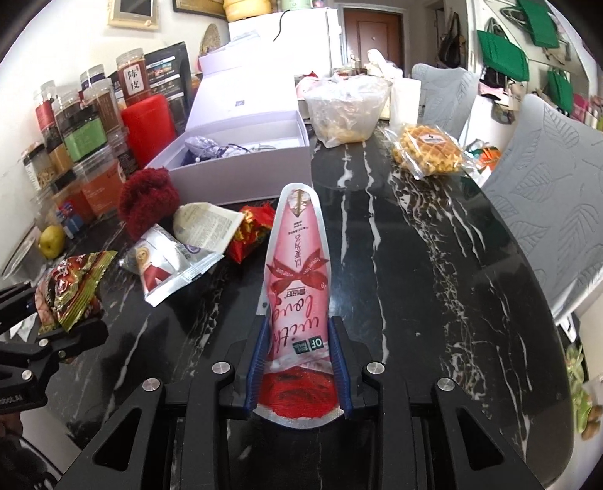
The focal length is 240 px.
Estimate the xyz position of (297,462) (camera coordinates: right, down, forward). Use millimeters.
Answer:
(-2, 114, 87)

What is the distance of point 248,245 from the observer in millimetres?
191

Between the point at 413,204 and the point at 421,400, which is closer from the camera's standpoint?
the point at 421,400

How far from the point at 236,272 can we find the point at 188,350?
75mm

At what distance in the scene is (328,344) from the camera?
10.7 centimetres

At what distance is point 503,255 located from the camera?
180 millimetres

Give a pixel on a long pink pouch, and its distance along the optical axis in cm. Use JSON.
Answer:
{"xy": [297, 281], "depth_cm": 13.1}

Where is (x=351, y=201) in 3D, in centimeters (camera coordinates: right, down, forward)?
(5.4, -4.8, 25.4)

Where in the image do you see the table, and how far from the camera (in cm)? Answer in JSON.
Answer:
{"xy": [438, 265], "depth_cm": 17.8}

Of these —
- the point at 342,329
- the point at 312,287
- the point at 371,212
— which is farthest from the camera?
the point at 371,212

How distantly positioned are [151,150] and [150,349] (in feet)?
1.256

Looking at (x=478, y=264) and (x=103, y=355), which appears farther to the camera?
(x=478, y=264)

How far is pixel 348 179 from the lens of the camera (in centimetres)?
29.2

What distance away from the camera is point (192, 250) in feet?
0.536

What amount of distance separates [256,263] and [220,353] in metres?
0.081

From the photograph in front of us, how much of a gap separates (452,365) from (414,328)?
0.126 ft

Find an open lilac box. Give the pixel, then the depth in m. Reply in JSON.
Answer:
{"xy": [242, 169], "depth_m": 0.243}

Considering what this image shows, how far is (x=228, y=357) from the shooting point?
8.2 centimetres

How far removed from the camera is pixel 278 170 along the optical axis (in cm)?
24.7

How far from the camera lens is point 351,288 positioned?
171 mm
